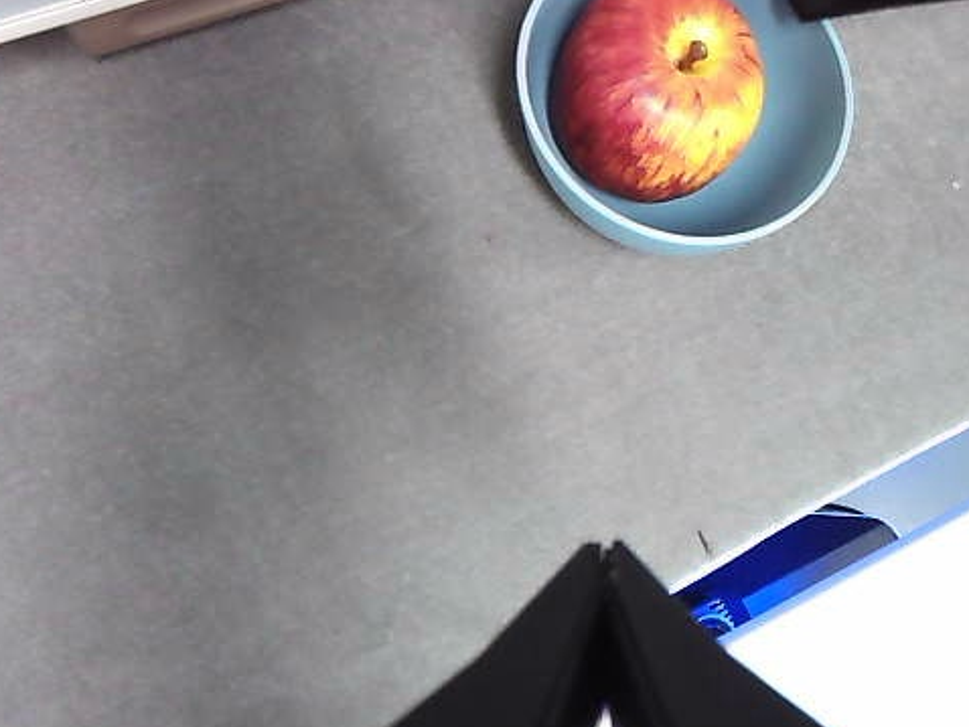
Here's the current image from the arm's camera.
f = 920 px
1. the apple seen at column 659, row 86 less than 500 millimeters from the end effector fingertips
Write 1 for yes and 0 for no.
1
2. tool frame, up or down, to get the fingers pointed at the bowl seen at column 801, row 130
Up.
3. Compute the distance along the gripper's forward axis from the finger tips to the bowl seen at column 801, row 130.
About 24.2 centimeters.
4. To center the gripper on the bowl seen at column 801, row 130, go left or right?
Right.
